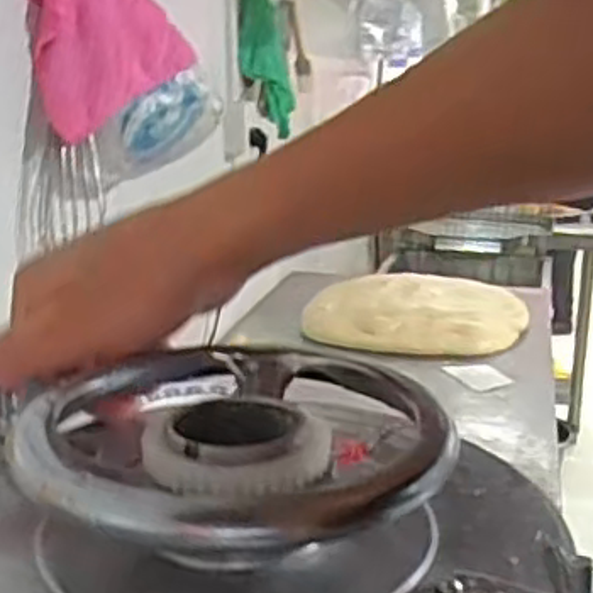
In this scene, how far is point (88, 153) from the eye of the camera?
42.90 inches

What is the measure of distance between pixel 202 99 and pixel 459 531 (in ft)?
3.026

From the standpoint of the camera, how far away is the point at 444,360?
1664 millimetres

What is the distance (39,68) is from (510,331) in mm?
1015

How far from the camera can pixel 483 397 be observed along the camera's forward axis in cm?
149.3

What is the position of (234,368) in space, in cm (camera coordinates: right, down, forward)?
(-2.6, 3.0, 39.9)

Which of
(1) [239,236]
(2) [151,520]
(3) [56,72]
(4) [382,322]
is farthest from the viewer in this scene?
(4) [382,322]

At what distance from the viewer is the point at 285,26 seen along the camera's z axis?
6.793 feet

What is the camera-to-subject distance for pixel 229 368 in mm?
402

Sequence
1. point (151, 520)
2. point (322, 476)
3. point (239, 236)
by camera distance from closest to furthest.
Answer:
point (151, 520) < point (322, 476) < point (239, 236)

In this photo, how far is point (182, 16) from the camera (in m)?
1.759

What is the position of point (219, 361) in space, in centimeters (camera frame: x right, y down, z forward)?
(-3.2, 2.8, 40.1)

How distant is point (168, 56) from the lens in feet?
3.702

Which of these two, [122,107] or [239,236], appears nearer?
[239,236]

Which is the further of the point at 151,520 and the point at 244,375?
the point at 244,375

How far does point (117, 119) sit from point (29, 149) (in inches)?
4.09

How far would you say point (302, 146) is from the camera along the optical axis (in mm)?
374

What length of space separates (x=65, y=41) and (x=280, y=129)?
785mm

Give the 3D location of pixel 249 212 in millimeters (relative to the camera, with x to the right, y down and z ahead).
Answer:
(-18, -32, 377)

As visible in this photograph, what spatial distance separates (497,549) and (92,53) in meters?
0.878

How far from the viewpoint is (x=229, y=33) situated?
69.87 inches

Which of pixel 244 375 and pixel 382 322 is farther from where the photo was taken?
pixel 382 322

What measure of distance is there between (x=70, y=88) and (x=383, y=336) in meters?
0.799
